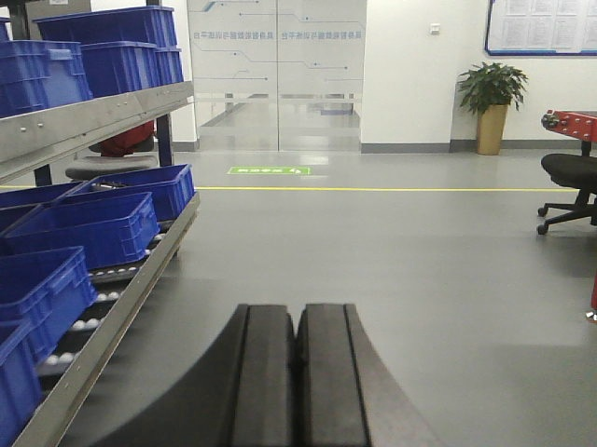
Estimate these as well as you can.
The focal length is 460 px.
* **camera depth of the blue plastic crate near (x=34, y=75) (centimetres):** 100.7
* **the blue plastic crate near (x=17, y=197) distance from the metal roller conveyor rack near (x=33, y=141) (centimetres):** 141.1
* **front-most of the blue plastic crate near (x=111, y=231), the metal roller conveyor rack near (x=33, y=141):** metal roller conveyor rack
